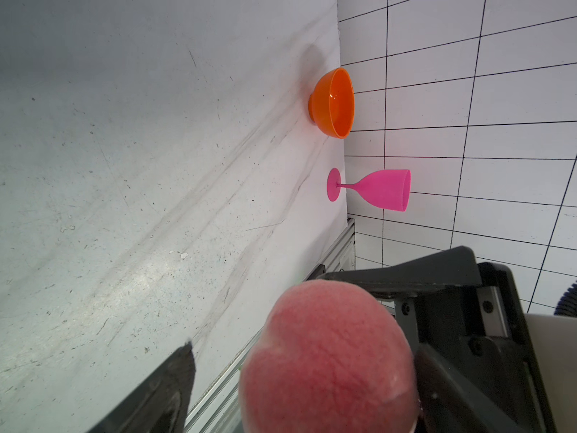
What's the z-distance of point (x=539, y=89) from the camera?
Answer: Its depth is about 40.0 centimetres.
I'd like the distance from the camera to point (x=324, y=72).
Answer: Depth: 48.8 centimetres.
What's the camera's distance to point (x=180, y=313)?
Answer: 28.9 centimetres.
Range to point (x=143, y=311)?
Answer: Estimated at 25.5 centimetres.
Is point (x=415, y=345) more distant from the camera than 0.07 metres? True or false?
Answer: True.
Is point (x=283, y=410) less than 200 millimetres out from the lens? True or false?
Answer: True.
